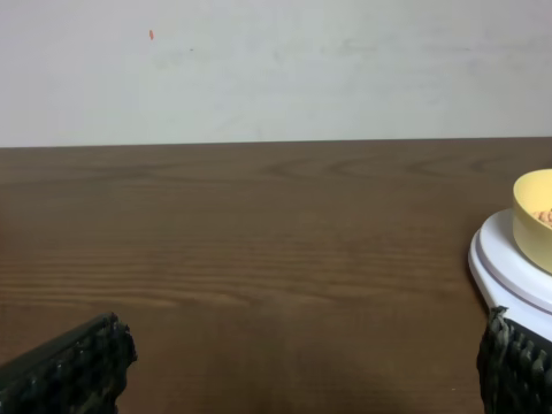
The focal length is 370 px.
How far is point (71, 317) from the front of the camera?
1.070ft

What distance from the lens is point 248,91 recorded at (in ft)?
1.881

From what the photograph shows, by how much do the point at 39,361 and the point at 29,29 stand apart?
24.78 inches

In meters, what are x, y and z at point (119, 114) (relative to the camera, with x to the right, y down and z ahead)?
(-0.244, -0.145, 0.604)

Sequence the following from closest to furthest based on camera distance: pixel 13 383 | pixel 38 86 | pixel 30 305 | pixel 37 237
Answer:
pixel 13 383
pixel 30 305
pixel 37 237
pixel 38 86

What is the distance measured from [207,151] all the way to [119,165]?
13.0cm

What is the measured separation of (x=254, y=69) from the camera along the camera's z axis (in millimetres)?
557

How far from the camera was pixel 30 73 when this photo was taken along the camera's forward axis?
0.581m

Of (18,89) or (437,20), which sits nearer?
(437,20)

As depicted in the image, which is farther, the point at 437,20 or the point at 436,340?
the point at 437,20

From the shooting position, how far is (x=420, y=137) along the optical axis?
1.955 ft

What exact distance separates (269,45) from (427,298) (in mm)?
409

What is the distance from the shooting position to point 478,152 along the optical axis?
54.9cm

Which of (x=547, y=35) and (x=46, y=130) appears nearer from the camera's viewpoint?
(x=547, y=35)

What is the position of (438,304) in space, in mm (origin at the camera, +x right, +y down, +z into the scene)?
(139, 83, 308)

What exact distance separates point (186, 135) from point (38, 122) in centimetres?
23.3

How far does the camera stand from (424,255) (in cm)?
36.0

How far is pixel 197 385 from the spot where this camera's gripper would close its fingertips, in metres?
0.202

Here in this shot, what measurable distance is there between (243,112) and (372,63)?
20.9cm

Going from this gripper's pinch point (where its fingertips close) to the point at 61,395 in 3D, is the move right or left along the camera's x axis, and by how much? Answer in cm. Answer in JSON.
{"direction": "left", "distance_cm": 5.0}

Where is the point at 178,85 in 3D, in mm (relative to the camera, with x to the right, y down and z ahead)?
(-145, -183, 576)

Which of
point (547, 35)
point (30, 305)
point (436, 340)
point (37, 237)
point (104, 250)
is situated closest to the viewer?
point (436, 340)

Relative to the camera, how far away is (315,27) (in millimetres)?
522

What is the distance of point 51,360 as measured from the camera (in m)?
0.074

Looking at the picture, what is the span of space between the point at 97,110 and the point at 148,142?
87 millimetres

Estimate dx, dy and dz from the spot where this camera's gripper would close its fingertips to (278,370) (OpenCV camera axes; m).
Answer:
(-0.005, 0.084, 0.174)

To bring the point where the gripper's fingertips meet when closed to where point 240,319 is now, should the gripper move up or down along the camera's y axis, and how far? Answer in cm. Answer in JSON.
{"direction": "down", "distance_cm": 5.9}
